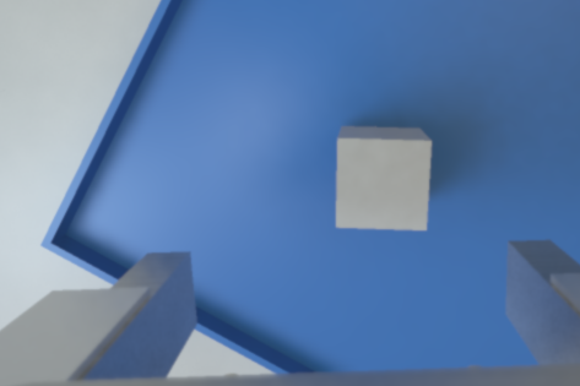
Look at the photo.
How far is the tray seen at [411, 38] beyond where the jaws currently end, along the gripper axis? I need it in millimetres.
About 78 millimetres, forward only.
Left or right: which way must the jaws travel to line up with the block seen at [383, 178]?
Should be right.
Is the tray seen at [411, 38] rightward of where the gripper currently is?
yes
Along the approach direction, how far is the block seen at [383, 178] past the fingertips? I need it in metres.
Looks like 0.04 metres.
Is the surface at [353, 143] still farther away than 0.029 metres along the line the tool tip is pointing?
yes
